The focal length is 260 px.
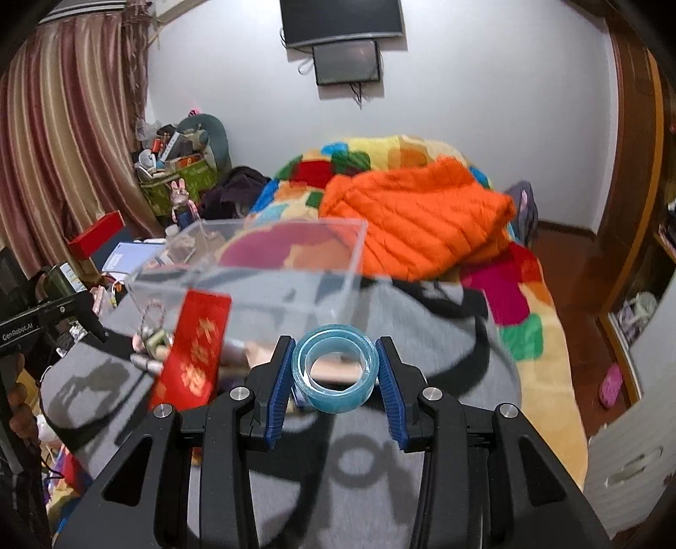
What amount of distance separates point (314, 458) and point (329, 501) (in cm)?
3.5

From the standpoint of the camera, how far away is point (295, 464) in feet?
0.493

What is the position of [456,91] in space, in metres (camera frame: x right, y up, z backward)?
(0.768, 1.171, -1.160)

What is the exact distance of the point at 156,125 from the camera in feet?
4.916

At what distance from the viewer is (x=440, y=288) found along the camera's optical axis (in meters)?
0.308

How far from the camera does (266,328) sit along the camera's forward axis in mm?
215

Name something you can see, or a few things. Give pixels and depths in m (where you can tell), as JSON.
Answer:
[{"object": "red envelope", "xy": [192, 350], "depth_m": 0.176}, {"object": "clear box", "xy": [295, 270]}, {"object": "tape ring", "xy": [335, 368]}, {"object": "blanket", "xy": [422, 330], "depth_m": 0.242}]

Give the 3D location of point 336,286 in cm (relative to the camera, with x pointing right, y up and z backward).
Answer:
(0.6, -0.7, -32.5)

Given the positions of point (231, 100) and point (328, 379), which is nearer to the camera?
point (328, 379)

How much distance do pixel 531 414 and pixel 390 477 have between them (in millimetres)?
278

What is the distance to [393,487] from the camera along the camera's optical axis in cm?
13.2

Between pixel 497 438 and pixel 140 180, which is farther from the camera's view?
pixel 140 180

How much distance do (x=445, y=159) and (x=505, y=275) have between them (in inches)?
13.04

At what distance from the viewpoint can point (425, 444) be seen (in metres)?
0.064

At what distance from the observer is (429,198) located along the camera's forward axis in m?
0.541

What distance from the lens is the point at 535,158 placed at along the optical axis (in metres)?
1.244

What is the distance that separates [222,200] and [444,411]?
1.073 meters

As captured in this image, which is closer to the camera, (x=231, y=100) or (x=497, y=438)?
(x=497, y=438)
